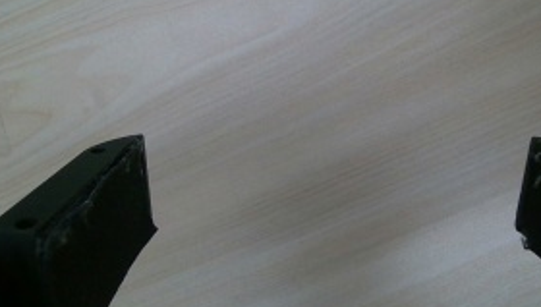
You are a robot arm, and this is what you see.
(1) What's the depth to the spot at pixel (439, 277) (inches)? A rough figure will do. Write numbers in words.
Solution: seven inches
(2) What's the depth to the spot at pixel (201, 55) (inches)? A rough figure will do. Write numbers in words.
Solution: eight inches
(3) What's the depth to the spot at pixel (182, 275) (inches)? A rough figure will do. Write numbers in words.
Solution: seven inches
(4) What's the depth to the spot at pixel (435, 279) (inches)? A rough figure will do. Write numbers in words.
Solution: seven inches
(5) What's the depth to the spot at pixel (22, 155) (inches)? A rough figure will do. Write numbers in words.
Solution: eight inches
